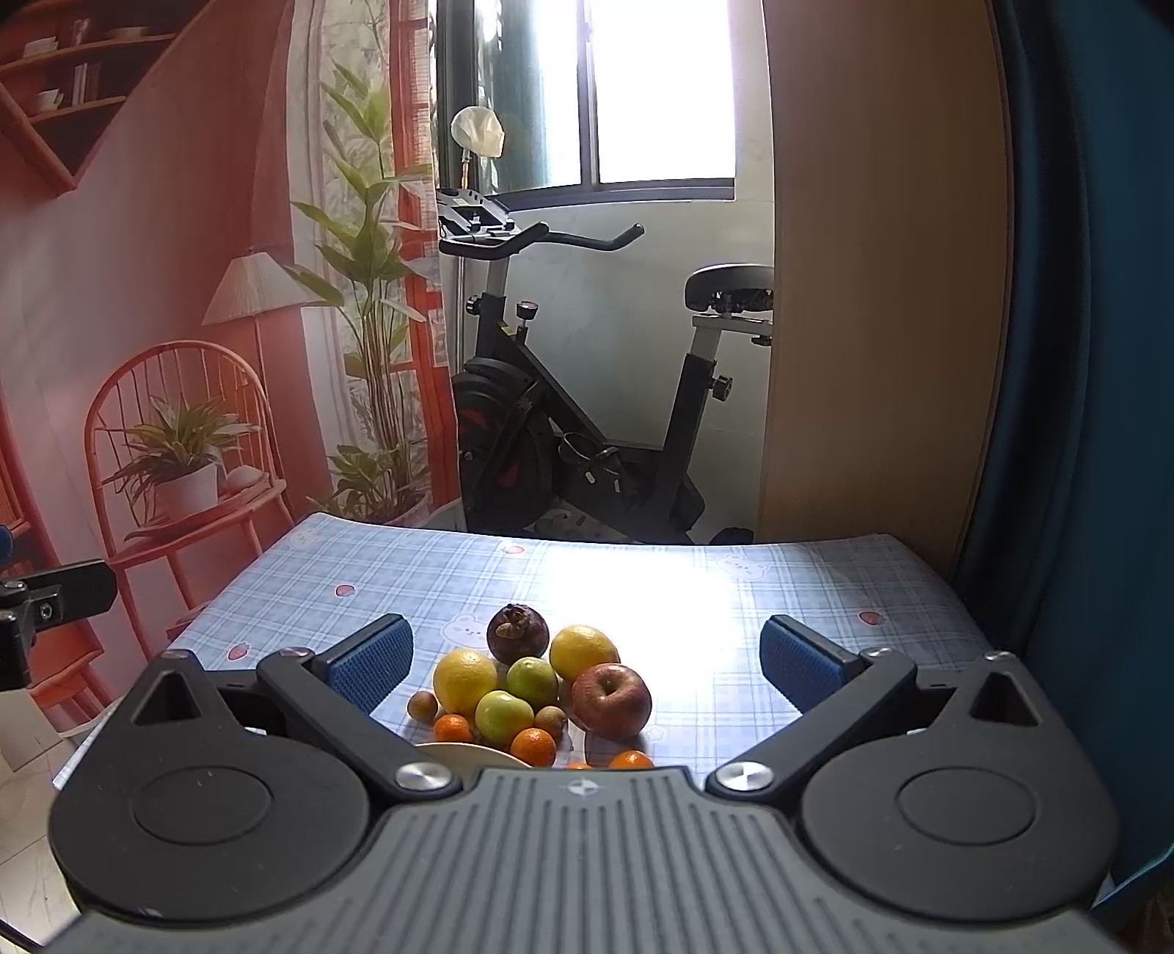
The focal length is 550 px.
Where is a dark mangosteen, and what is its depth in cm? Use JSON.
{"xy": [518, 632], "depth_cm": 48.3}
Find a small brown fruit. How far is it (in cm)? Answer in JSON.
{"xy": [424, 705], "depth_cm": 43.2}
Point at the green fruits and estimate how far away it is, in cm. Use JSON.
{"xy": [533, 681], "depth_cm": 44.3}
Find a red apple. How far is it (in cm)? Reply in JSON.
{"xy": [611, 699], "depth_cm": 39.8}
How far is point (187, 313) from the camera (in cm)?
78.2
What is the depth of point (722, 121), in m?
1.268
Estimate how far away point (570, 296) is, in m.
1.554
